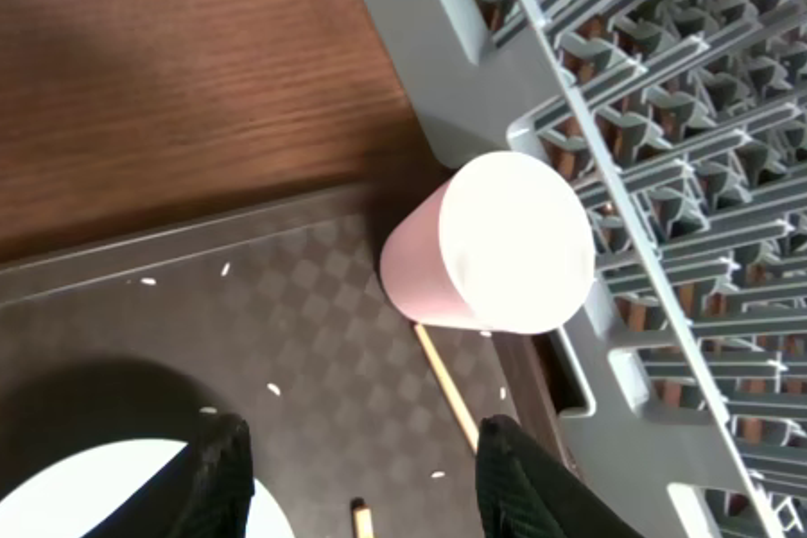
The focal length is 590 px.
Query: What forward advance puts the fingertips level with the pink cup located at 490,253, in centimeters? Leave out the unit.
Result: 13.9
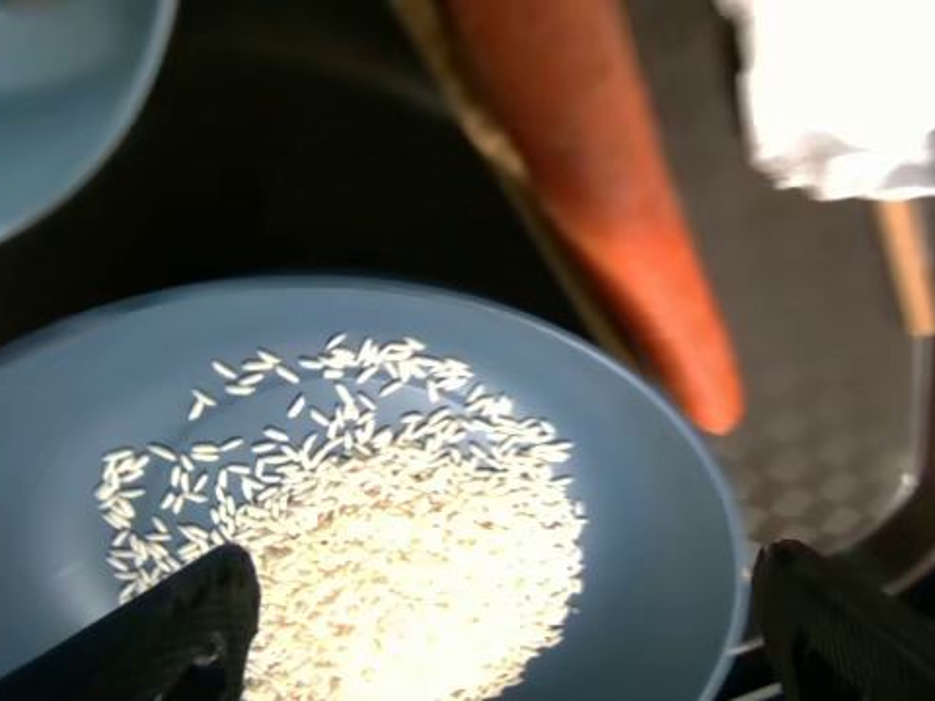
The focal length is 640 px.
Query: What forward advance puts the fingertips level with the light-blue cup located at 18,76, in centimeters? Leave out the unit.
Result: 6.6
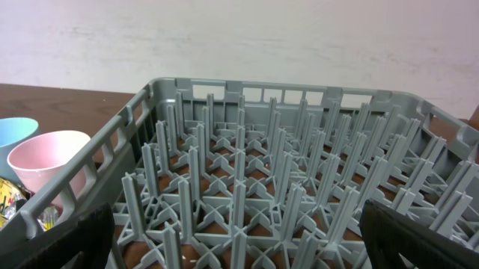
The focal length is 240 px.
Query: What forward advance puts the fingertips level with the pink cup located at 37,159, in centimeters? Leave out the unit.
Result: 16.9
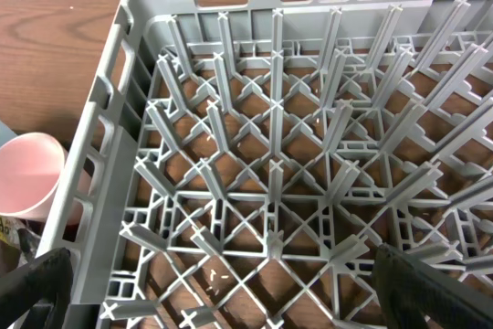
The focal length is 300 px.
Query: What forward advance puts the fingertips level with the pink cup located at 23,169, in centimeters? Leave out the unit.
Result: 15.7
